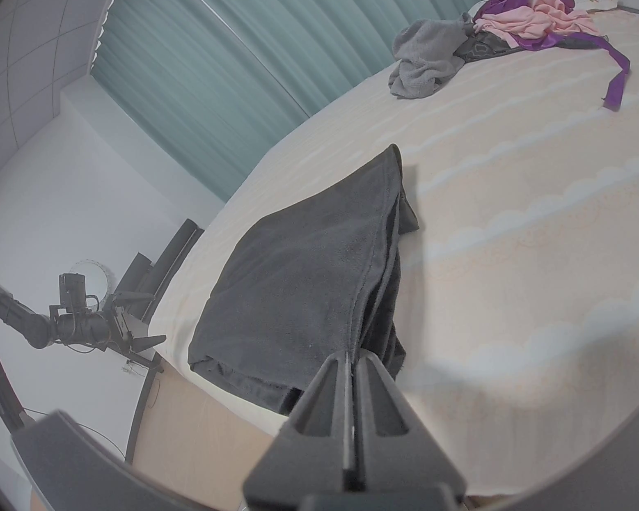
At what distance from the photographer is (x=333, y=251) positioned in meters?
0.17

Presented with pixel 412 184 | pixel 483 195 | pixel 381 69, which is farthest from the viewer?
pixel 381 69

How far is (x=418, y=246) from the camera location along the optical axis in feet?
0.46

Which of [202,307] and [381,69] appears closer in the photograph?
[202,307]

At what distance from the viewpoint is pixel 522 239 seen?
0.09 m

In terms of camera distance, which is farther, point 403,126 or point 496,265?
point 403,126

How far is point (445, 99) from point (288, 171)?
41.6cm

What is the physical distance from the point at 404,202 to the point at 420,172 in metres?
0.06

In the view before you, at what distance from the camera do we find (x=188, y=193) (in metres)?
2.27

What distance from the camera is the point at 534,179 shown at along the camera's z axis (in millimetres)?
95

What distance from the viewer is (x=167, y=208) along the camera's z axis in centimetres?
215.4

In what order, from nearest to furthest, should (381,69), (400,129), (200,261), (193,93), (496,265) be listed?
(496,265) < (400,129) < (200,261) < (381,69) < (193,93)

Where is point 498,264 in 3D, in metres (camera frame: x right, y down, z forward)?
(0.098, 0.006, 0.094)

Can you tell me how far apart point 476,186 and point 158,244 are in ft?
9.01

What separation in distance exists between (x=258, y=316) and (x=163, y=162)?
110.86 inches

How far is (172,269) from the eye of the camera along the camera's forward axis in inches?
79.37

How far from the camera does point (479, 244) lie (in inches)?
4.23

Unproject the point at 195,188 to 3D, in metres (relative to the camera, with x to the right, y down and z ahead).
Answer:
(-1.518, -0.783, 2.344)

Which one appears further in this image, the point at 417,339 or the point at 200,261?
the point at 200,261

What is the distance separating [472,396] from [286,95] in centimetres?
189.6

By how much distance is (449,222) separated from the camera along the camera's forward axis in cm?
13.2

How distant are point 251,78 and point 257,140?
1.858ft

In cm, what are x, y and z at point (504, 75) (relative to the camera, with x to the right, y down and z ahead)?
(25.7, -25.8, 17.0)
